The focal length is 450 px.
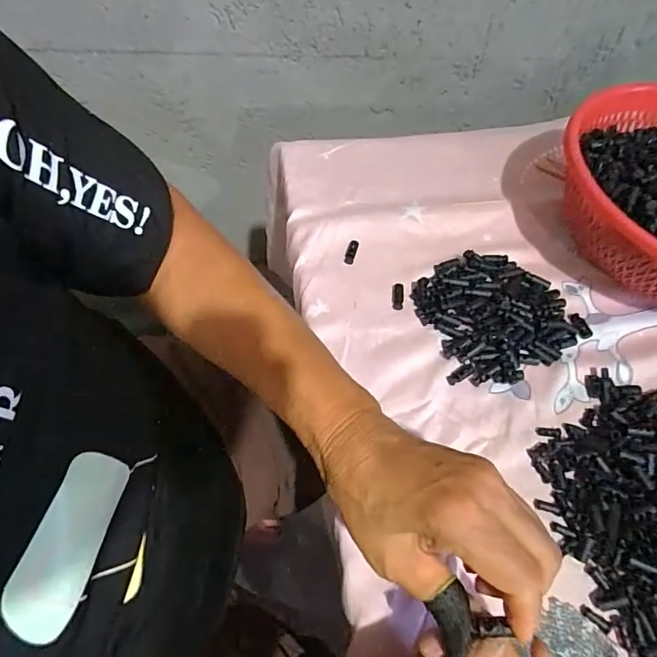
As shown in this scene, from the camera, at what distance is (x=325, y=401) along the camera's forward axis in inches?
10.37

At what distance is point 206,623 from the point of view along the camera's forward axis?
34.4 centimetres

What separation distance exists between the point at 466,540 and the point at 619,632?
0.177 metres

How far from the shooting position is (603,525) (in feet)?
1.014

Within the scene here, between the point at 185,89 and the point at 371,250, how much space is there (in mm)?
503

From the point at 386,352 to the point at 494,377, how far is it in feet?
0.299

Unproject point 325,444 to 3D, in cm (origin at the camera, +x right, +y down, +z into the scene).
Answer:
(-0.2, 6.6, 25.7)

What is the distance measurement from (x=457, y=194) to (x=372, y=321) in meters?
0.194

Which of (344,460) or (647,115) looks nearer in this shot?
(344,460)

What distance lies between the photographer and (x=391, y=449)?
0.242 metres

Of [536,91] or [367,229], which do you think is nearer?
[367,229]

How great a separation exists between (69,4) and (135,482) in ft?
2.213

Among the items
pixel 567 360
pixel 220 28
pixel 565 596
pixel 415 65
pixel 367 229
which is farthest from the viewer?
pixel 415 65

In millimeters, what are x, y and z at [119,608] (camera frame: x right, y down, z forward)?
(-111, 148, 237)

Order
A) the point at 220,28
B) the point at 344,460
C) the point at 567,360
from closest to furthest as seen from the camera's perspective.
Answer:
the point at 344,460
the point at 567,360
the point at 220,28

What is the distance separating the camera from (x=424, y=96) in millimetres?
778

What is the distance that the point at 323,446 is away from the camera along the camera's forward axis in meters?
0.257

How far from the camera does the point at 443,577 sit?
229mm

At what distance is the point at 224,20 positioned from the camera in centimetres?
64.3

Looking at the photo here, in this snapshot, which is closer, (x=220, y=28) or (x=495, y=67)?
(x=220, y=28)

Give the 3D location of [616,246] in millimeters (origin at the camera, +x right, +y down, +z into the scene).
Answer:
(245, -70, 381)

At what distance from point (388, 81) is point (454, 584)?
75.5cm

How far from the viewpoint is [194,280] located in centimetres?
29.9
